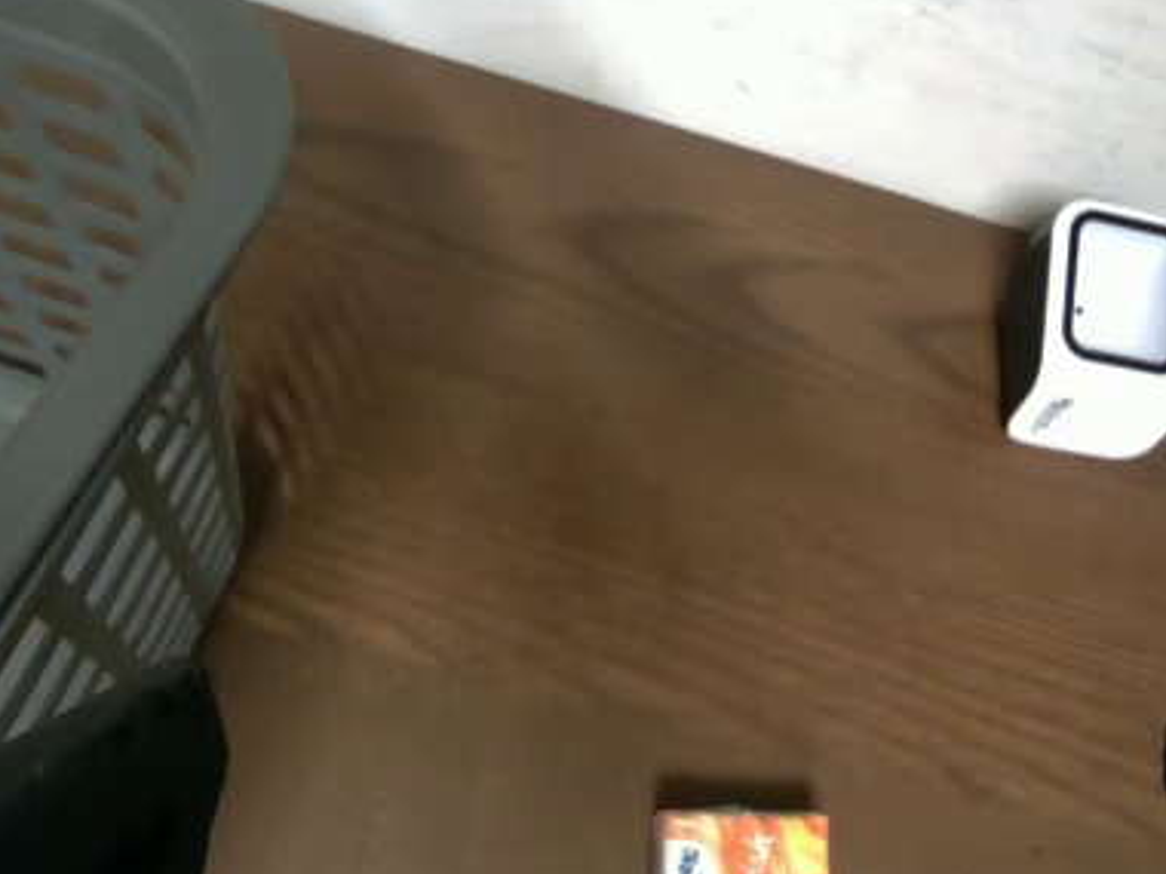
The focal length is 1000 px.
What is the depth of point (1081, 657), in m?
0.51
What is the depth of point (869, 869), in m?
0.44
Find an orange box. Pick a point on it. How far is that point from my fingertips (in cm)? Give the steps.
Where the fingertips would meet: pixel (679, 716), depth: about 9.5 cm
Orange box: pixel (747, 857), depth: about 40.4 cm
Ahead = object depth - fingertip depth = 40.4 - 9.5 = 30.9 cm
Right of the fingertips: about 2.5 cm
Down from the fingertips: about 16.7 cm
Straight-line distance = sqrt(ahead^2 + right^2 + down^2) = sqrt(30.9^2 + 2.5^2 + 16.7^2) = 35.2 cm
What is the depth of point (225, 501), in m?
0.38
